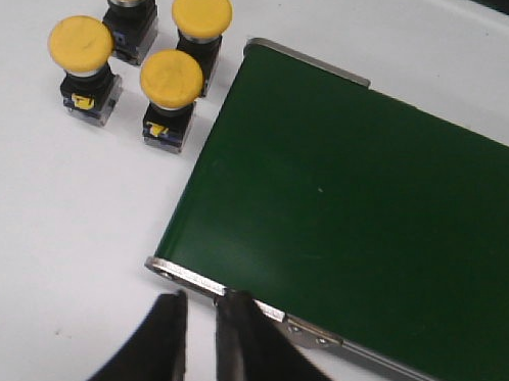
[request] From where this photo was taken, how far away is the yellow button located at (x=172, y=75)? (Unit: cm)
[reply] 30.2
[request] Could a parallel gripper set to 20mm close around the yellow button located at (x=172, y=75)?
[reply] No.
